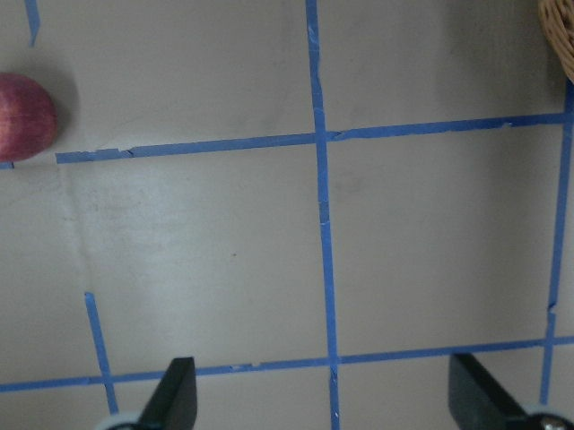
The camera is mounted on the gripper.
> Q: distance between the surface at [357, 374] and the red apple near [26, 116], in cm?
37.8cm
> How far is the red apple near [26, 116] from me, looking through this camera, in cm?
33.3cm
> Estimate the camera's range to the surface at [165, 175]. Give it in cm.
37.4cm
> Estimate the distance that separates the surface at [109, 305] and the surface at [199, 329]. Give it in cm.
8.8cm
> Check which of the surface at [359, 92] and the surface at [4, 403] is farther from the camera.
the surface at [4, 403]
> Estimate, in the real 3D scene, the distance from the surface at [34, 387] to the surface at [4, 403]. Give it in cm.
3.9cm
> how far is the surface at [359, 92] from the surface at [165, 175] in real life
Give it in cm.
18.6cm
